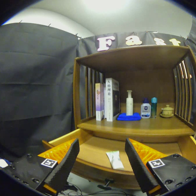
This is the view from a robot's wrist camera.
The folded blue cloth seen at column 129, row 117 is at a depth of 0.507 metres.
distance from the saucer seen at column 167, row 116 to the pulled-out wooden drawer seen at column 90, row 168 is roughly 0.524 metres
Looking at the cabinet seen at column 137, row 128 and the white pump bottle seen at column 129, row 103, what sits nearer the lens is the cabinet.
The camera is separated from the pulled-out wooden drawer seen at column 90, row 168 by 0.174 metres.
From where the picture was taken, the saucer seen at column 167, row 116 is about 0.452 metres away.
